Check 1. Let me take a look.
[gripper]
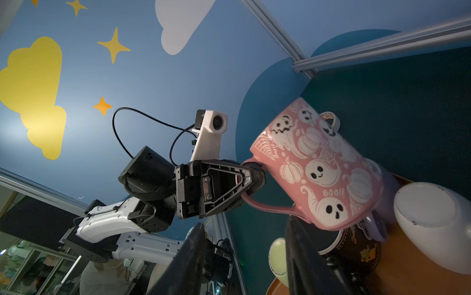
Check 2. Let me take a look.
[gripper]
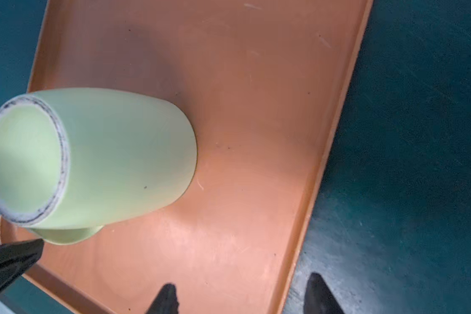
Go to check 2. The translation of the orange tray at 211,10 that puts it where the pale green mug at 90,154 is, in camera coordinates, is 0.06 metres to the left, 0.10 metres down and 0.08 metres back.
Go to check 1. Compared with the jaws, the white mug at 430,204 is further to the right in the image.
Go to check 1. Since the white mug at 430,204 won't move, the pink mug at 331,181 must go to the right in the image to meet it.
